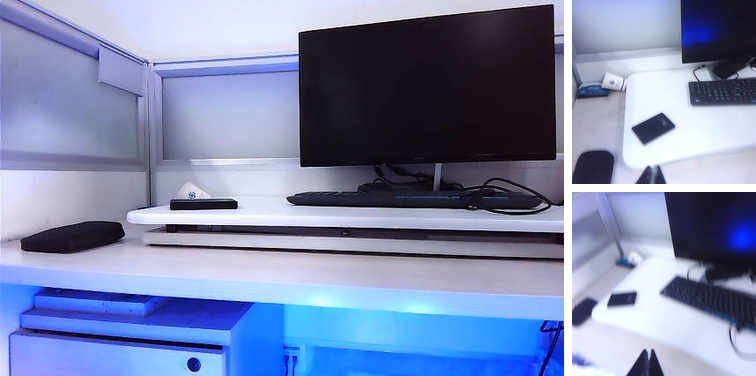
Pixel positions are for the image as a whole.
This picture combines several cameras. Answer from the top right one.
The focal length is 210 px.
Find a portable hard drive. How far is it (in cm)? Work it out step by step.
Position in the image: (653, 128)
Edge pixels: (637, 136), (670, 120)
Size in pixels = √((670 - 637)² + (136 - 120)²) = 37 px
Actual size ≈ 11.8 cm
Distance from the camera = focal length × actual size / size in pixels = 210 × 11.8 / 37 = 67.0 cm
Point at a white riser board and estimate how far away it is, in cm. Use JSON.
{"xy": [717, 134], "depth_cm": 66.2}
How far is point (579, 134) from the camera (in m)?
0.746
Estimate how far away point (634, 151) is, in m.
0.621
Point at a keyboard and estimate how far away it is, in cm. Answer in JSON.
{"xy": [749, 91], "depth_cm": 79.4}
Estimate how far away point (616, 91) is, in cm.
93.8
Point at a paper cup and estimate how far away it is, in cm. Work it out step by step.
Position in the image: (614, 81)
Edge pixels: (603, 79), (625, 84)
Size in pixels = √((625 - 603)² + (84 - 79)²) = 23 px
Actual size ≈ 9.2 cm
Distance from the camera = focal length × actual size / size in pixels = 210 × 9.2 / 23 = 84.0 cm
